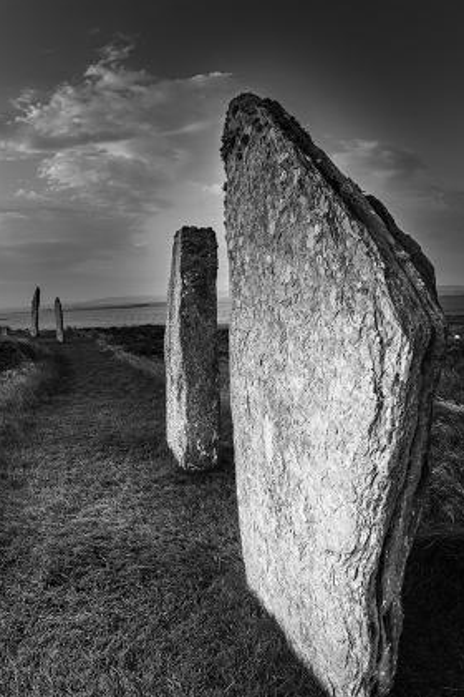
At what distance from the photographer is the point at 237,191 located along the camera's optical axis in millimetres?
4048

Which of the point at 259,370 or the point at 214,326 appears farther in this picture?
the point at 214,326

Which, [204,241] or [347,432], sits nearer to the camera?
[347,432]

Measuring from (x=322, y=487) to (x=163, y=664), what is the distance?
1.70m

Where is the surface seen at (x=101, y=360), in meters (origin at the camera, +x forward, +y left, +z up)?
(22.73, 5.51, -0.49)

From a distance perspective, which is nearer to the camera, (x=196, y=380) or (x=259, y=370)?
(x=259, y=370)

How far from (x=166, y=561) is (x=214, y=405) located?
9.45 feet

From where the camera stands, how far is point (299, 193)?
10.3 ft

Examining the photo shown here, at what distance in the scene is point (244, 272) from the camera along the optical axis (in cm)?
402

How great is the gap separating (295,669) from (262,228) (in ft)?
9.67

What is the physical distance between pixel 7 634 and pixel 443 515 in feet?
13.5

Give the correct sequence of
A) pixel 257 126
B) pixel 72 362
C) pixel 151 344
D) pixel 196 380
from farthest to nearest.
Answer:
pixel 151 344 > pixel 72 362 > pixel 196 380 > pixel 257 126

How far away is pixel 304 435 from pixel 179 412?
4.56 metres

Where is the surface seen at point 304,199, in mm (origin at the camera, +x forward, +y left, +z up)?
(3091, -439, 903)

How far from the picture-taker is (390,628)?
9.59 ft

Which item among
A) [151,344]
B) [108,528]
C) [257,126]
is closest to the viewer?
[257,126]

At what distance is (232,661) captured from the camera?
3529mm

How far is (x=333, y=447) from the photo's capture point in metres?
2.94

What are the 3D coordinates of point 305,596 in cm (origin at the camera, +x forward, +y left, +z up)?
(341, -49, -160)

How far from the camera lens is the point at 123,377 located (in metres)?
16.5

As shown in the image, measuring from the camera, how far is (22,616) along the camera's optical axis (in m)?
4.30

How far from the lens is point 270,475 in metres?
3.79

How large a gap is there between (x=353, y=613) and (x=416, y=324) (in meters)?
1.68
